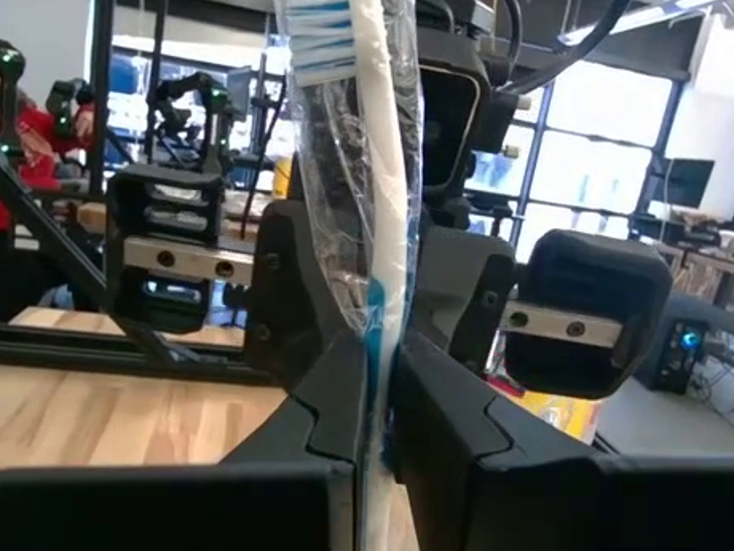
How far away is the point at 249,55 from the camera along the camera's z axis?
388.2 centimetres

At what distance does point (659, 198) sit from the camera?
3.90m

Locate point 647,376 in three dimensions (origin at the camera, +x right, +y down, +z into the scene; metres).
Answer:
(1.647, 0.592, 3.153)

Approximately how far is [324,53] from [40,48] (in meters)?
3.68

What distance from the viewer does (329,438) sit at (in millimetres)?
63

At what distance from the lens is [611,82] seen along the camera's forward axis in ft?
15.14

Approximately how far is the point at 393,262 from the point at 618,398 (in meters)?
3.16

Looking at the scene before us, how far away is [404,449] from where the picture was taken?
0.301 ft

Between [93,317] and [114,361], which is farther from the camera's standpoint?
[93,317]

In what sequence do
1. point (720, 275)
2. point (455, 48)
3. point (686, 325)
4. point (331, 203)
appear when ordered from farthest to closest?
point (720, 275), point (686, 325), point (455, 48), point (331, 203)

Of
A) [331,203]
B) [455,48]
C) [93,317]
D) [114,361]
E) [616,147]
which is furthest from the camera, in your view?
[616,147]

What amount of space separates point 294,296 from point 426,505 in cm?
9.1

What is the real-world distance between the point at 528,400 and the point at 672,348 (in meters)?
3.11

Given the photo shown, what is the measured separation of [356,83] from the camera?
0.11m

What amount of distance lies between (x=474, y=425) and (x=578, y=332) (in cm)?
13.1

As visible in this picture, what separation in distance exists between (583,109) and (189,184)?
5.08 metres

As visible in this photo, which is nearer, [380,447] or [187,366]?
[380,447]

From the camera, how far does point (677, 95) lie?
15.327 feet

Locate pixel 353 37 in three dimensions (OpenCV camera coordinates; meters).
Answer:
(-0.003, -0.050, 0.108)

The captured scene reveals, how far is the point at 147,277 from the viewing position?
0.18 metres

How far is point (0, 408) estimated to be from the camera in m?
0.48

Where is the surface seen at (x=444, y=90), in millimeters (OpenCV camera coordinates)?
(26, -63, 178)

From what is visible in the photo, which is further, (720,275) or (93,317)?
(720,275)
